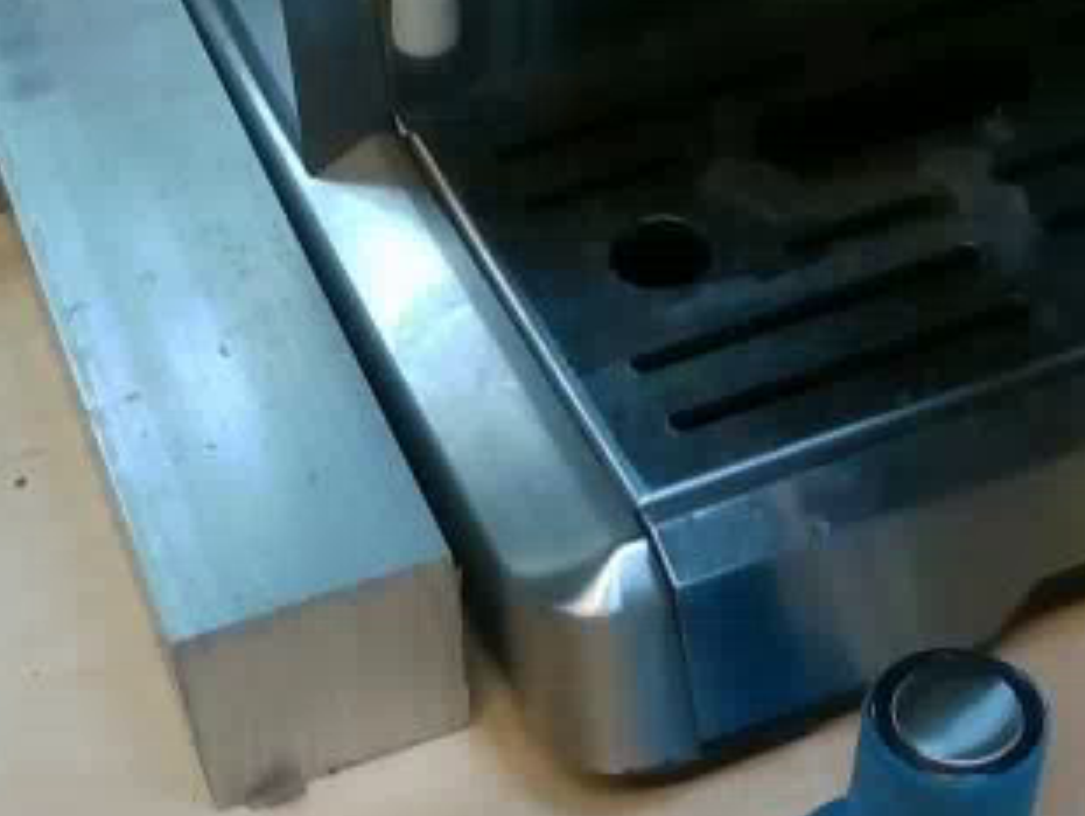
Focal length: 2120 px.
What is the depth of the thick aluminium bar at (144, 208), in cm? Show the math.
Physical size ≈ 5.0 cm
Endpoints: (27, 250), (261, 168)
Apparent size = √((261 - 27)² + (250 - 168)²) = 248 px
Depth = focal length × physical size / apparent size = 2120 × 5.0 / 248 = 42.7 cm
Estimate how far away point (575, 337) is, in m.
0.377
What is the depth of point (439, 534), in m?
0.360
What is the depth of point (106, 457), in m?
0.383
